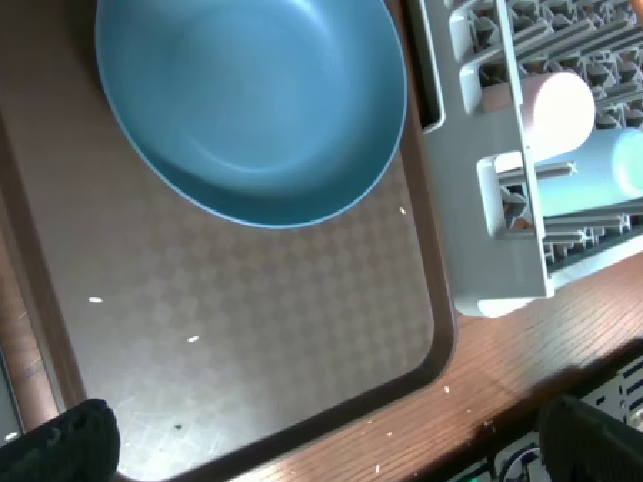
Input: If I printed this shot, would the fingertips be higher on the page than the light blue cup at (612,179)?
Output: No.
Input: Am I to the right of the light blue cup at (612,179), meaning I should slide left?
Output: No.
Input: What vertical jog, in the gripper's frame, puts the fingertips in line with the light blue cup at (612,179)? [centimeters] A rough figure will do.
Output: 3 cm down.
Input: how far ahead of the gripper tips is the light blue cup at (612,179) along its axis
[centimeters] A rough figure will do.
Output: 27 cm.
